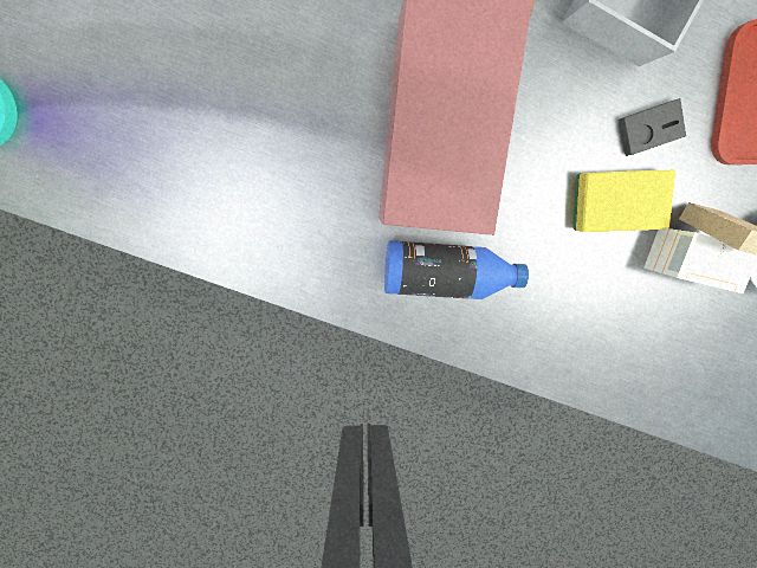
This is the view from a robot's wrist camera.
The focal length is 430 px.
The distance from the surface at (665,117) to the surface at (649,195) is 9.2 cm.
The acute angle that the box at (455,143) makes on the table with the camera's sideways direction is 84 deg.
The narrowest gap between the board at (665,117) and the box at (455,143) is 15.8 cm.
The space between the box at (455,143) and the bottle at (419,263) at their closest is 2.1 cm.
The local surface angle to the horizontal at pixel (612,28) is 90 deg.
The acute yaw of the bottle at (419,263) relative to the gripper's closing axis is 5 deg.
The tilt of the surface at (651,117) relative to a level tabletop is 1 deg.
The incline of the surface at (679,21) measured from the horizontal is 90 deg.
